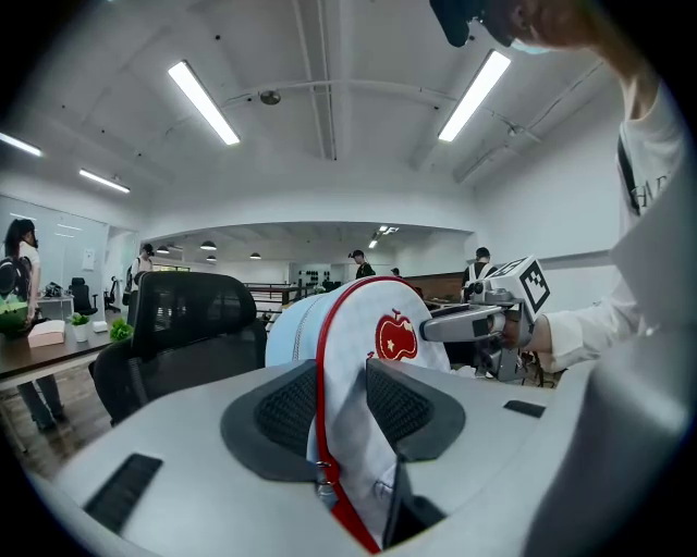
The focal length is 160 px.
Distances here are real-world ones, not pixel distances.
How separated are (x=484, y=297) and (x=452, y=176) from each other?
2654 mm

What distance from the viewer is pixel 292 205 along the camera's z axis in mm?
1866

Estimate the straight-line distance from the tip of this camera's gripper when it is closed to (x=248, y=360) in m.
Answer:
0.346

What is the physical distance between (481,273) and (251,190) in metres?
2.713

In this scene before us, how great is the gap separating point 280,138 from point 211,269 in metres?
3.815

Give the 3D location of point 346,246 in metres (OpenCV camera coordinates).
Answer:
(0.046, -0.784, 3.808)

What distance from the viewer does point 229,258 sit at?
147.61 inches

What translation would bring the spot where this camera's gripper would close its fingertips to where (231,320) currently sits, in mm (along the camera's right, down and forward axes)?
(-247, 33, 191)

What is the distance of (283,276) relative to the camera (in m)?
3.827

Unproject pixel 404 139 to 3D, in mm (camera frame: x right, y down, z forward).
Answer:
(685, -1610, 1485)

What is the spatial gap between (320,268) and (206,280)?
3.892 m

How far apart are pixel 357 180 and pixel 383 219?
23.81 inches

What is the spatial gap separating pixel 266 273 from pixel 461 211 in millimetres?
4090

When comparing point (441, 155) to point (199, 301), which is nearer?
point (199, 301)

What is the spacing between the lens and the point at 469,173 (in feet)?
5.099

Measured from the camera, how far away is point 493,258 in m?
1.631

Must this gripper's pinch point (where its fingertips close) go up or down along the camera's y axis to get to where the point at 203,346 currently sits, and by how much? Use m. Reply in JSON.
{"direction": "down", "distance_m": 0.073}

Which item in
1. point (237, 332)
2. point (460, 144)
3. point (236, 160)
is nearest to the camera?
point (237, 332)

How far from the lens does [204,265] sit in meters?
3.746

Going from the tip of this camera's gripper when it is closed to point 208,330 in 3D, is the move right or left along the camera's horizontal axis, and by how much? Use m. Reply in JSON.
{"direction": "left", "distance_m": 0.268}

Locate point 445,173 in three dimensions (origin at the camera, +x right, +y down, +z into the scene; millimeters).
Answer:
(1414, -1491, 1849)

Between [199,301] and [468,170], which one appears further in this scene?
[468,170]

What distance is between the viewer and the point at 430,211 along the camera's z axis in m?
1.859

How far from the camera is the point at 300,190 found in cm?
186.4

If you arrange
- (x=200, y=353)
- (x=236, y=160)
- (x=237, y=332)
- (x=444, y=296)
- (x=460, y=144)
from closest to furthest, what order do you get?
(x=200, y=353) → (x=237, y=332) → (x=460, y=144) → (x=236, y=160) → (x=444, y=296)

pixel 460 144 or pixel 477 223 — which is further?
pixel 477 223

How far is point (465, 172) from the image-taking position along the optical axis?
63.68 inches
